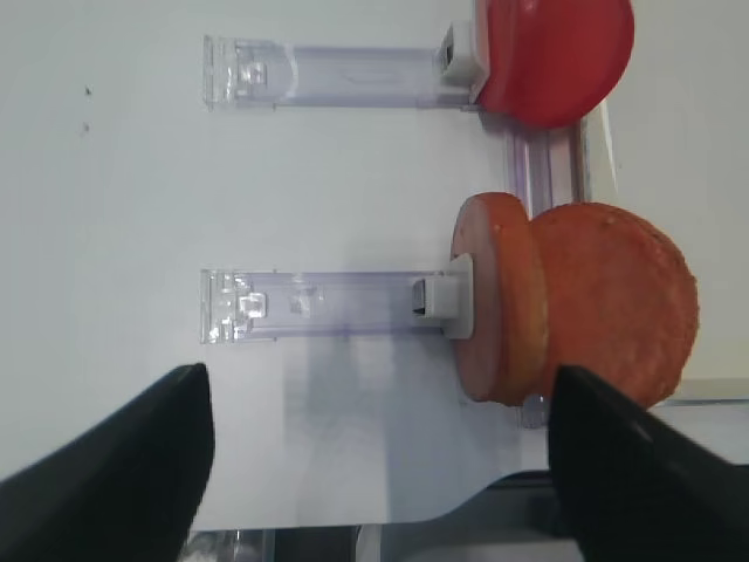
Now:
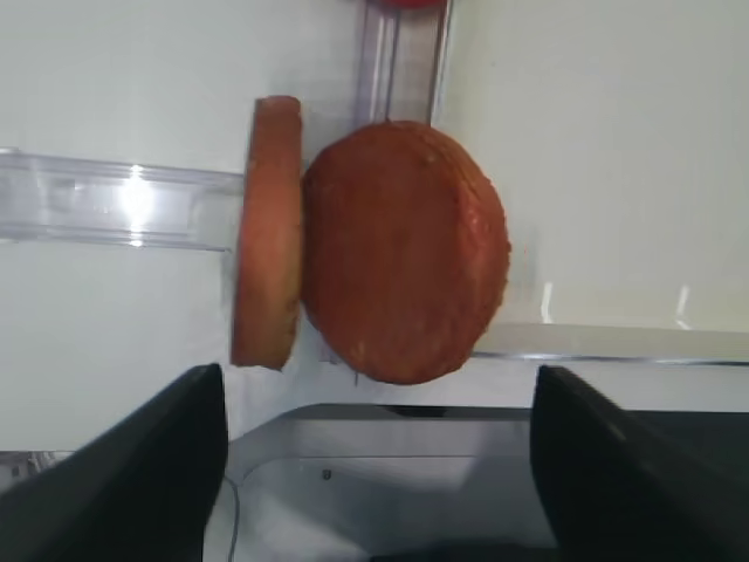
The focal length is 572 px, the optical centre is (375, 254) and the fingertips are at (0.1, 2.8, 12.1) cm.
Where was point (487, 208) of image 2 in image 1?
[670, 248]
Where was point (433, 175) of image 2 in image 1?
[616, 231]
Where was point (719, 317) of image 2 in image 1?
out of view
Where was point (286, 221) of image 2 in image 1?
[531, 261]
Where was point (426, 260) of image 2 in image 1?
[624, 299]
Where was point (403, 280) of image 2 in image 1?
[606, 320]
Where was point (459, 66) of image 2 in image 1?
[596, 169]
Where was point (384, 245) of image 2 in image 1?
[582, 296]
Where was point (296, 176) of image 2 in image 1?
[530, 232]
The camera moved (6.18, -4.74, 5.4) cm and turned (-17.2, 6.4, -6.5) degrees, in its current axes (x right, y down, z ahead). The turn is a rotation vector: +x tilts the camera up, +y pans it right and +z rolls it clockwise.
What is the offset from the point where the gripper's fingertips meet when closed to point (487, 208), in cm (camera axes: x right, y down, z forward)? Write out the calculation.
Same point in image 1: (670, 248)
Lens distortion: small
Without the rotation = (670, 248) rotated by (17.2, -6.4, 6.5) degrees = (611, 106)
Parallax in x = 611 − 487 = 124 px
Pixels from centre = 611 − 375 = 236 px
Depth = (focal length × move right − pixels from centre × move ahead) / parallax = (572 × 6.18 − 236 × 5.4) / 124 = (3534.96 − 1274.4) / 124 = 2260.56 / 124 = 18.2 cm
Right of the camera = (x − centre x) × depth / focal length = (487 − 375) × 18.2 / 572 = 3.6 cm
Down from the camera = (y − centre y) × depth / focal length = (208 − 254) × 18.2 / 572 = -1.5 cm
From the fingertips = (right, down, depth) − fingertips = (3.6, -1.5, 18.2) − (0.1, 2.8, 12.1) = (3.5, -4.3, 6.1) cm
Between the fingers? no
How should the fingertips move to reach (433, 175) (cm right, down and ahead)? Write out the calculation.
Same point in image 1: (616, 231)
Lens distortion: small
Without the rotation = (616, 231) rotated by (17.2, -6.4, 6.5) degrees = (565, 81)
Parallax in x = 565 − 433 = 132 px
Pixels from centre = 565 − 375 = 190 px
Depth = (focal length × move right − pixels from centre × move ahead) / parallax = (572 × 6.18 − 190 × 5.4) / 132 = (3534.96 − 1026) / 132 = 2508.96 / 132 = 19.0 cm
Right of the camera = (x − centre x) × depth / focal length = (433 − 375) × 19.0 / 572 = 1.9 cm
Down from the camera = (y − centre y) × depth / focal length = (175 − 254) × 19.0 / 572 = -2.6 cm
From the fingertips = (right, down, depth) − fingertips = (1.9, -2.6, 19.0) − (0.1, 2.8, 12.1) = (1.8, -5.4, 6.9) cm
Between the fingers? no
